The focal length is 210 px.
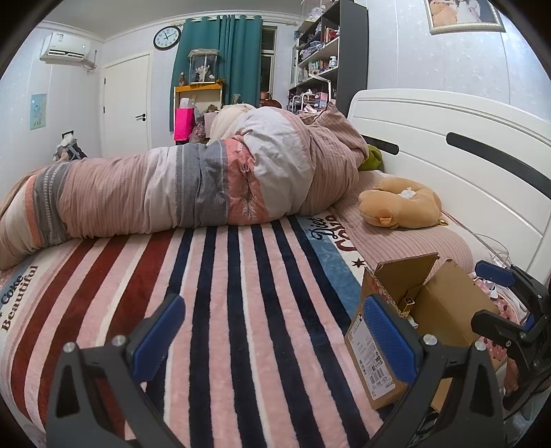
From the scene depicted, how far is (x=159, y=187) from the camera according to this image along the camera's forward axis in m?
0.504

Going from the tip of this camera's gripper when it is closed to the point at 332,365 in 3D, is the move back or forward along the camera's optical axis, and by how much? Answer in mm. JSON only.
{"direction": "forward", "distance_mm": 155}

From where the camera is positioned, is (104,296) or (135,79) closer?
(104,296)

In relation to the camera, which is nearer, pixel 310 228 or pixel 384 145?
pixel 310 228

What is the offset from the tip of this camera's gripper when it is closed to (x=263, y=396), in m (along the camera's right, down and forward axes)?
(-0.016, 0.200, 0.106)

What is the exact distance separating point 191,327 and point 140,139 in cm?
317.8

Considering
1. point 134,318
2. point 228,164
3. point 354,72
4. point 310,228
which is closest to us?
point 134,318

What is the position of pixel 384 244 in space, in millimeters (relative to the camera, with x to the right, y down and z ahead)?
(280, 29, 491)

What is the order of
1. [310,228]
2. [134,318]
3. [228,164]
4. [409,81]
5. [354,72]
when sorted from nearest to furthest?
[134,318] < [228,164] < [310,228] < [409,81] < [354,72]

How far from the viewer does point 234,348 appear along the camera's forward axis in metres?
0.306

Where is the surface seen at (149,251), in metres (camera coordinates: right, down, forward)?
(-0.348, 0.050, 0.510)

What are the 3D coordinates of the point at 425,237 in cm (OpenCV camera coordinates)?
(39.6, 1.1, 45.2)

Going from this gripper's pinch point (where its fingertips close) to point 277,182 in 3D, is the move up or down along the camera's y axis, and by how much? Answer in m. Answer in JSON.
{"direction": "up", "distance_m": 0.174}

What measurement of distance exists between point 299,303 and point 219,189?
14.75 inches

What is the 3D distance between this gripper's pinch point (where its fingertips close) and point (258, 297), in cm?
30.0

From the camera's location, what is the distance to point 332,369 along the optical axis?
0.915 ft

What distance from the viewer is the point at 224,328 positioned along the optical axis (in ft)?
1.115

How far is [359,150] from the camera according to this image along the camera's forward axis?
2.229 ft

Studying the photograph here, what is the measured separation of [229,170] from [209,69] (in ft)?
8.086

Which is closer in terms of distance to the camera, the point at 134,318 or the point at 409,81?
the point at 134,318

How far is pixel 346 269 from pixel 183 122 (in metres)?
2.512

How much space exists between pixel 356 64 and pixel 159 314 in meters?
1.771

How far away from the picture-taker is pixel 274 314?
379 millimetres

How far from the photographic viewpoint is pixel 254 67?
2.137 meters

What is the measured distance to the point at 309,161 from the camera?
1.851 feet

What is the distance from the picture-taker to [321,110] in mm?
1774

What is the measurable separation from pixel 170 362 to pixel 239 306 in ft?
0.568
